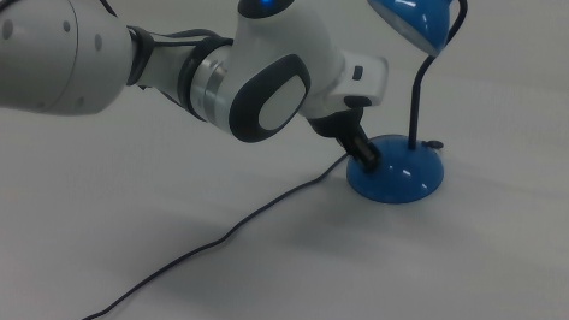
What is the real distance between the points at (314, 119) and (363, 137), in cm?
7.6
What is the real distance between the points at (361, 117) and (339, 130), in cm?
3.5
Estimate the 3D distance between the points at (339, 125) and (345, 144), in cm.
6.1
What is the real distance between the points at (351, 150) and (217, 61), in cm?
27.2
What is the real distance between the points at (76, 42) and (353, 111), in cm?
41.5
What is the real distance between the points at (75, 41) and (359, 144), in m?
0.46
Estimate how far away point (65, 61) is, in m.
0.61
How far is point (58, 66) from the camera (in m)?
0.61
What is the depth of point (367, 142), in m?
0.99
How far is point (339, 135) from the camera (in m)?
0.93
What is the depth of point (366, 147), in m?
0.95
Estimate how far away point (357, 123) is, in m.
0.93
